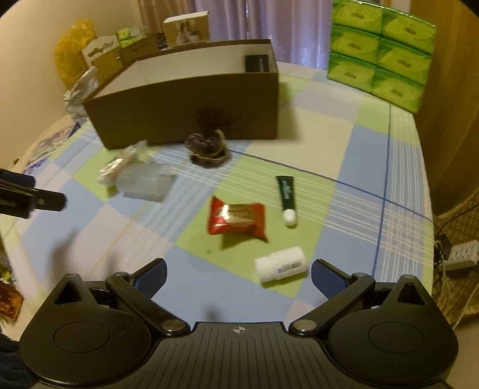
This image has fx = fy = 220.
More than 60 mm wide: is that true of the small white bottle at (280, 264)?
No.
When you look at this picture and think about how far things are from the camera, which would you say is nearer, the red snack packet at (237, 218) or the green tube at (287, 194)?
That would be the red snack packet.
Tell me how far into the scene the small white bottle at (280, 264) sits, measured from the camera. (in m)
The camera is 0.202 m from the small white bottle at (280, 264).
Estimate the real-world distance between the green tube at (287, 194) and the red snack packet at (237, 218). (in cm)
About 7.6 cm, straight-line.
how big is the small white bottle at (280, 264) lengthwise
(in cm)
My estimate is 4.9 cm.
